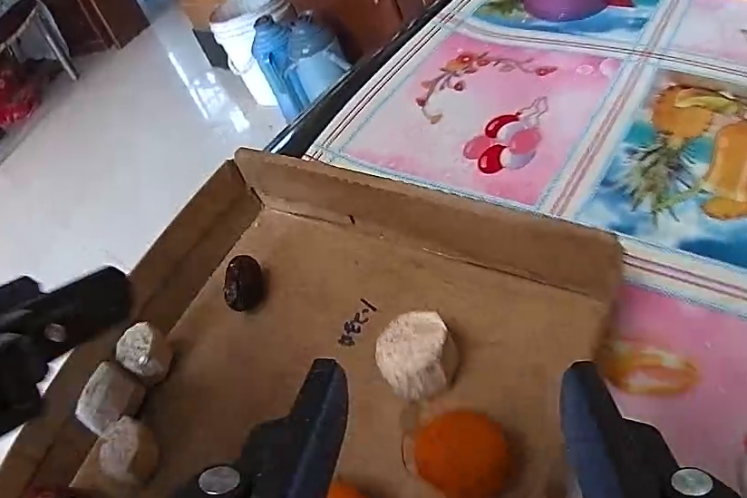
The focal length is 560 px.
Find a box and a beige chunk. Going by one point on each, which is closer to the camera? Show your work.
Box: pixel (521, 288), depth ≈ 22.2 cm
Beige chunk: pixel (415, 353), depth ≈ 18.9 cm
Comparison: 18.9 < 22.2
Closer to the camera: beige chunk
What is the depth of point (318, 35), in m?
1.46
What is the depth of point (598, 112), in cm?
28.6
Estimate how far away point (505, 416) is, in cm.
18.8
